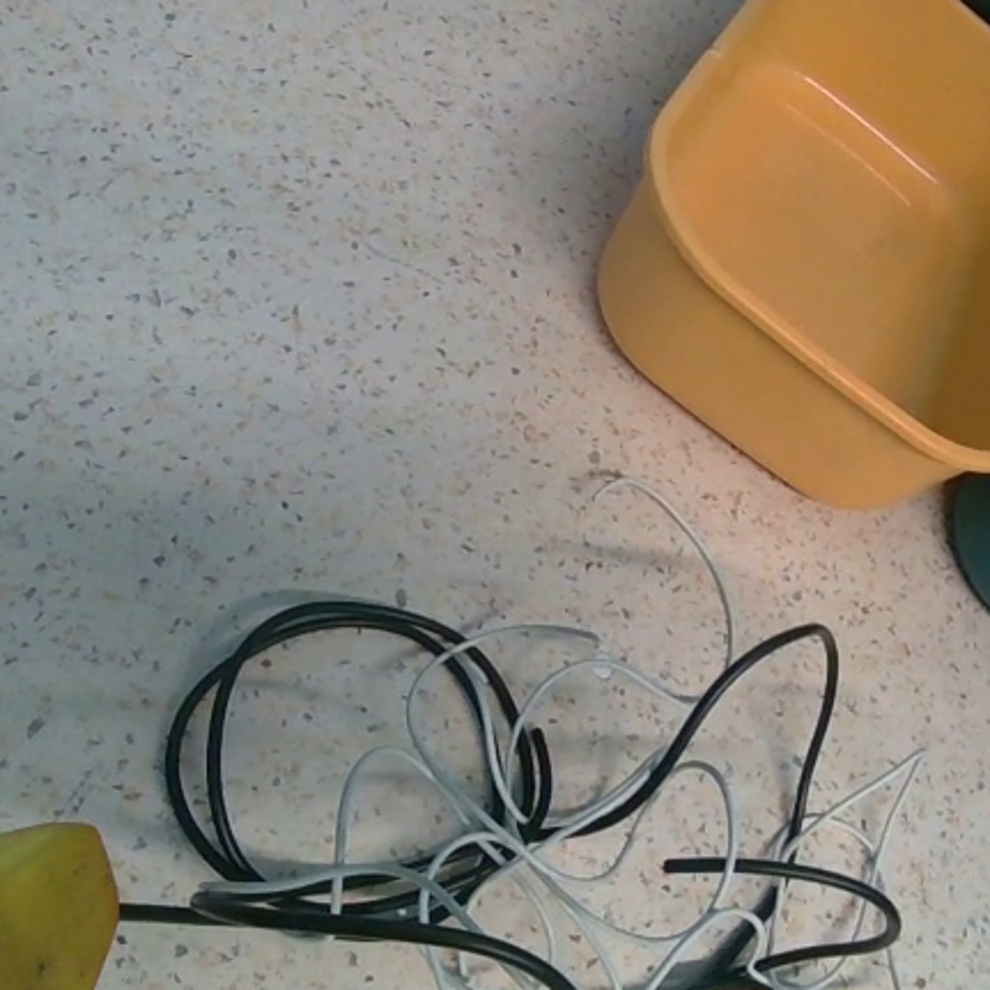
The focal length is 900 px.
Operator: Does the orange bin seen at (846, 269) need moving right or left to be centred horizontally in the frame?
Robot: left
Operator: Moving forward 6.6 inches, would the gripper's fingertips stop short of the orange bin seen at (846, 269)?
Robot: yes
